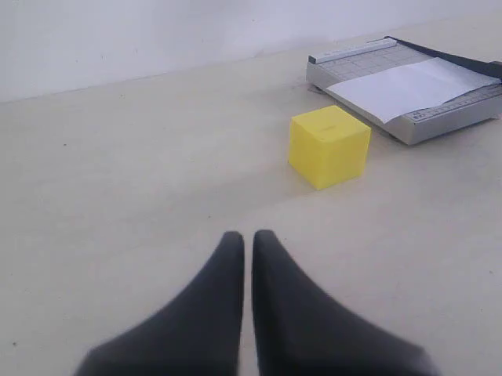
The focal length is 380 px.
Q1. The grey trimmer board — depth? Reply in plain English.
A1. The grey trimmer board appears at a camera distance of 44.7 cm.

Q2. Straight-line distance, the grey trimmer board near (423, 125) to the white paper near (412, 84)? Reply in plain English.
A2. The direct distance between the grey trimmer board and the white paper works out to 9.5 cm.

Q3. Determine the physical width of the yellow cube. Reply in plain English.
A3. To fit around the yellow cube, the fingers should spread 9.0 cm.

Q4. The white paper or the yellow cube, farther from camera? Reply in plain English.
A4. Of the white paper and the yellow cube, the more remote from the camera is the white paper.

